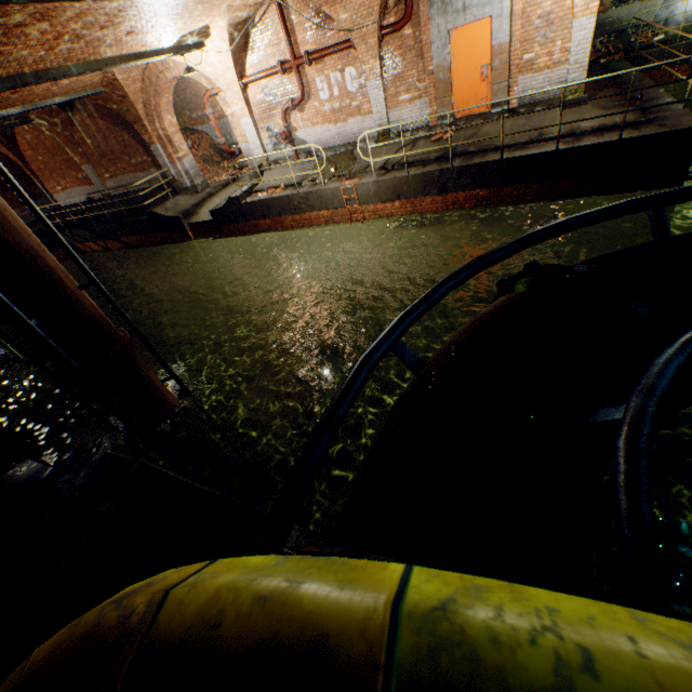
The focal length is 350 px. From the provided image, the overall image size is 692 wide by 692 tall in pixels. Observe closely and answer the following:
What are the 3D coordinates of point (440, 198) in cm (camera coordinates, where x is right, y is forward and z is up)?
(280, 1026, 438)

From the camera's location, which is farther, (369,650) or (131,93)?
(131,93)

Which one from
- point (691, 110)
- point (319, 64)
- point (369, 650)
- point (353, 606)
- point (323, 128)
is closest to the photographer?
point (369, 650)

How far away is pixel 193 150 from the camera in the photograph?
18.6m

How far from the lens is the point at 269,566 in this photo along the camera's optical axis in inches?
30.5

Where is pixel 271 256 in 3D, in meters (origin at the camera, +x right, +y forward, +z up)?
(-3.01, 14.06, 3.63)

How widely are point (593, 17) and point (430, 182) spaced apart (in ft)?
16.1

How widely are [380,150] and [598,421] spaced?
12.4 metres

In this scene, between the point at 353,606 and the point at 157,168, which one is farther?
the point at 157,168

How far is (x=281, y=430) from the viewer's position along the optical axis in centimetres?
1122

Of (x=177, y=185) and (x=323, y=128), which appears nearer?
(x=323, y=128)

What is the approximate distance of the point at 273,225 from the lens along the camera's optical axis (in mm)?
12984

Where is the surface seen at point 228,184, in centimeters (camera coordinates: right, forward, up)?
(-559, 1650, 771)

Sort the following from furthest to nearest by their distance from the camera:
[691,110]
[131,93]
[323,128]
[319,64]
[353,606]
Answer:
[691,110] > [131,93] > [323,128] > [319,64] > [353,606]

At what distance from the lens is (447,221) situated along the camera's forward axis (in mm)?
10648

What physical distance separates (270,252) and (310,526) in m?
10.1

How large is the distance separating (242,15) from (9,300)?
10.6 metres

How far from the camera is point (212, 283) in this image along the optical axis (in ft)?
54.1

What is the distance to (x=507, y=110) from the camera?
10031 millimetres

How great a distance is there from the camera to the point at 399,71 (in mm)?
10344

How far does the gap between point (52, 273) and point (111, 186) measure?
1632 cm

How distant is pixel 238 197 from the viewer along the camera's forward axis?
12.5 metres

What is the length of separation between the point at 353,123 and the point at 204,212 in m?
7.06
